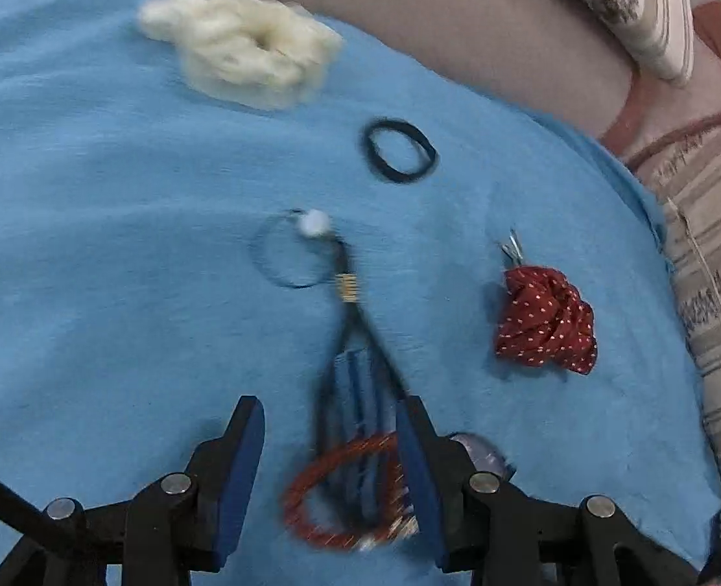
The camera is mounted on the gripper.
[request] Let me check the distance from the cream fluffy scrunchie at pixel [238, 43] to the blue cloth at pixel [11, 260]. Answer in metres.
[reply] approximately 0.155 m
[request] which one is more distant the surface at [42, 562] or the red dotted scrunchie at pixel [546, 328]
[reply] the red dotted scrunchie at pixel [546, 328]
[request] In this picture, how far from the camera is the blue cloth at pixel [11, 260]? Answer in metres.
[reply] approximately 0.101 m
